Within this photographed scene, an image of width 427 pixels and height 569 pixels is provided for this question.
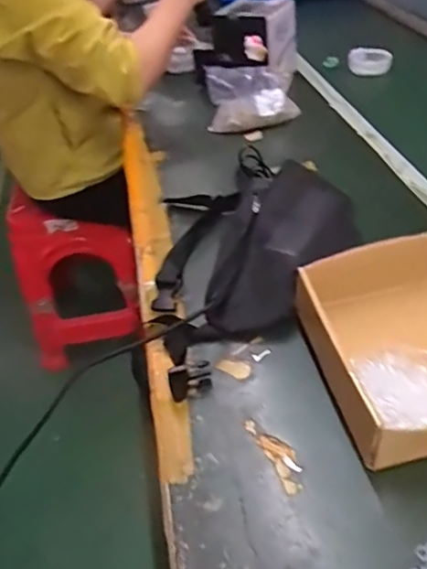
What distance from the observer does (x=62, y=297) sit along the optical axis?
1.382 m

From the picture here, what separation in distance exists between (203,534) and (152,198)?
0.517 m

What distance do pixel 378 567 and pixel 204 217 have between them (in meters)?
0.464

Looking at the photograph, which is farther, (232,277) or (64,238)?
(64,238)

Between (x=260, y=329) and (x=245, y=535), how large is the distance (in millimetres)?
212

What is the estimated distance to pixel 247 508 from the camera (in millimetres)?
415

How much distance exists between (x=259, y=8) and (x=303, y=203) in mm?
567

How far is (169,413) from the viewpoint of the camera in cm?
49.4

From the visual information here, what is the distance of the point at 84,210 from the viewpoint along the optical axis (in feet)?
3.983

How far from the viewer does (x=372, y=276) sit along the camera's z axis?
53.8cm

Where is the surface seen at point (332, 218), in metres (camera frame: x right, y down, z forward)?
(0.144, -0.080, 0.620)

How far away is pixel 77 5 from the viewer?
0.906 meters

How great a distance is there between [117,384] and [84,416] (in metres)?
0.107

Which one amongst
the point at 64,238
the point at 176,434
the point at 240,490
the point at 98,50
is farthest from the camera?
the point at 64,238

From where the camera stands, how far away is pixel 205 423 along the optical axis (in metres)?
0.478

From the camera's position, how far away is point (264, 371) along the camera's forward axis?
515mm

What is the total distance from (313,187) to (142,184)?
32.5cm

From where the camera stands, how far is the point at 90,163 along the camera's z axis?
1093 mm

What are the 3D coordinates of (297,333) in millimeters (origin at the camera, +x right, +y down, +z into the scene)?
(88, 51, 533)

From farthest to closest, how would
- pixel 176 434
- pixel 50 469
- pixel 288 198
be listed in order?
pixel 50 469
pixel 288 198
pixel 176 434

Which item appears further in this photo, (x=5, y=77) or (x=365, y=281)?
(x=5, y=77)

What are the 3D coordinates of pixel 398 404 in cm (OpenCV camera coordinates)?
(15.4, 10.0, 42.2)

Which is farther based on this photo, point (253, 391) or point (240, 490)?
point (253, 391)
